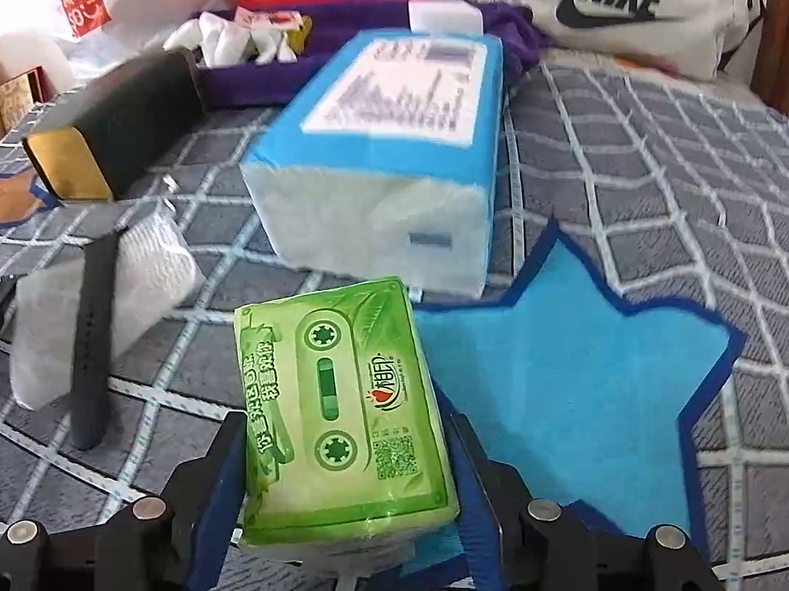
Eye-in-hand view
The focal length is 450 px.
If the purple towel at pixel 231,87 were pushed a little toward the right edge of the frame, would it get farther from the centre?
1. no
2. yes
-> 1
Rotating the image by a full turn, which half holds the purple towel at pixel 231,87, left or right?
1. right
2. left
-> 2
